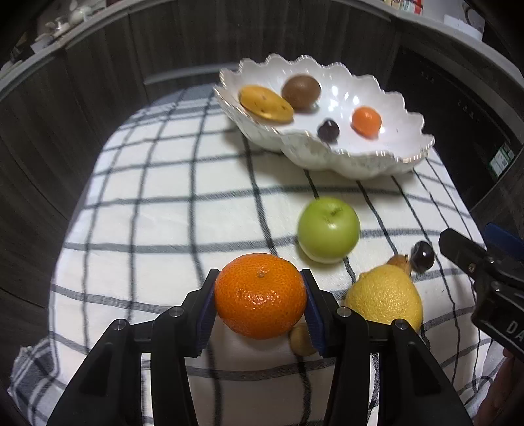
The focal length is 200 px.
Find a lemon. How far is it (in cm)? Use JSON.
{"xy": [384, 295], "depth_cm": 9.5}
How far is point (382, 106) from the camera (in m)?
0.245
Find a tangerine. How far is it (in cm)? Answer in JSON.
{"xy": [261, 298], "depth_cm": 8.5}
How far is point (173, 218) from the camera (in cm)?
17.3
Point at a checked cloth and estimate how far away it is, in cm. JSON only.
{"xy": [180, 196], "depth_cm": 18.6}
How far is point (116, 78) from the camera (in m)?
0.499
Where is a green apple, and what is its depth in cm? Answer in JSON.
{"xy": [328, 232], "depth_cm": 12.8}
